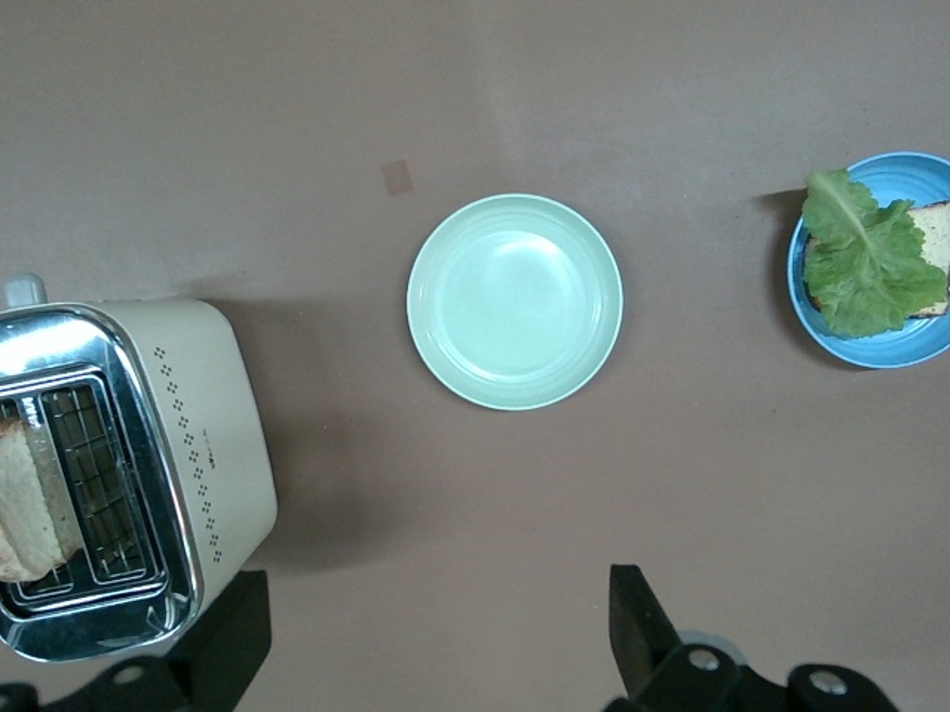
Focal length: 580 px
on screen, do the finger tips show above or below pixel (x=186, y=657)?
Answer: The finger tips appear above pixel (x=186, y=657) in the 2D image.
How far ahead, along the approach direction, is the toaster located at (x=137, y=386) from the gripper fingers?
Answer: It's 21.9 centimetres.
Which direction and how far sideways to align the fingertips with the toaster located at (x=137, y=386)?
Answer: 21.8 centimetres left, roughly.
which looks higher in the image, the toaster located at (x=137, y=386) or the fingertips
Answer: The toaster located at (x=137, y=386) is higher in the image.
